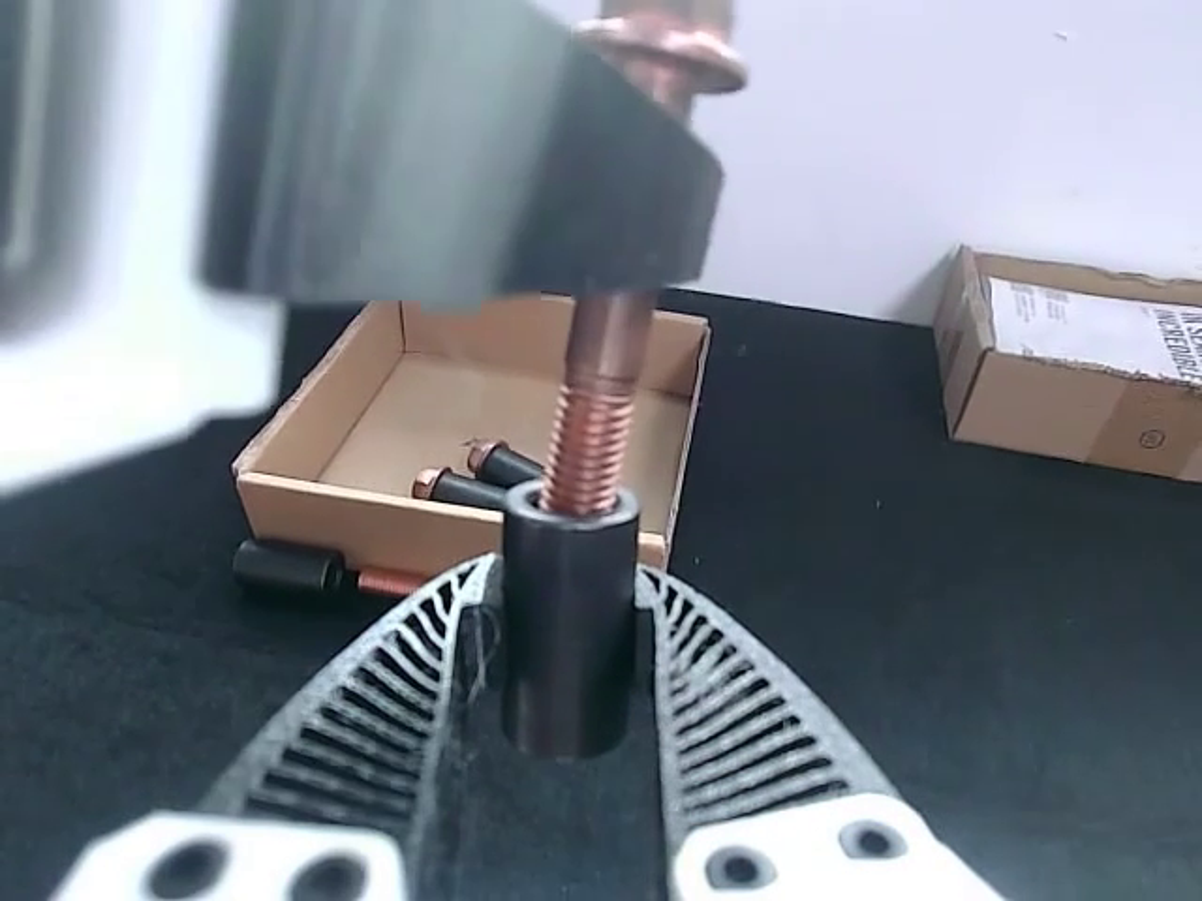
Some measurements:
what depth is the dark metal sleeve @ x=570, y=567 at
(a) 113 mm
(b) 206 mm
a
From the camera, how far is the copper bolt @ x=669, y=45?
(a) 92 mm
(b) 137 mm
a
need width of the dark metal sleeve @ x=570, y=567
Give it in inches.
0.7 in
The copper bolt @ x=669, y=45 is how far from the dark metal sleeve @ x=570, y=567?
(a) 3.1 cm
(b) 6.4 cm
b
